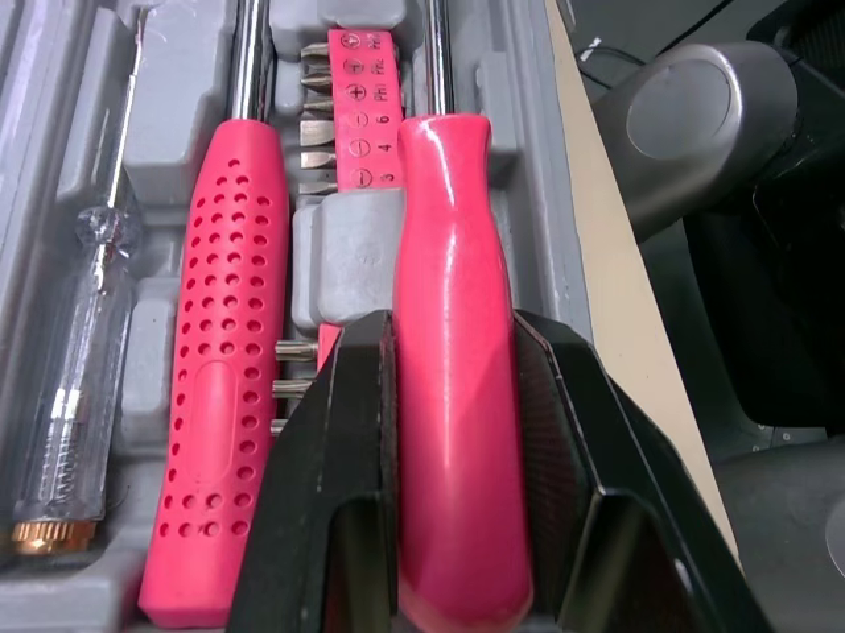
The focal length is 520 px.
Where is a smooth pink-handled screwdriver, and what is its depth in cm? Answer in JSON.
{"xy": [454, 369], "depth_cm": 8.2}
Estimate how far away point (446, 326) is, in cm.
8.5
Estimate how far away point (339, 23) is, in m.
0.127
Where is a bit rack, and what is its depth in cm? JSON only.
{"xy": [353, 102], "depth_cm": 12.0}
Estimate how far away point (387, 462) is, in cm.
6.3
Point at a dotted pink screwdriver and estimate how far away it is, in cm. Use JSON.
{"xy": [221, 330], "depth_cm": 9.7}
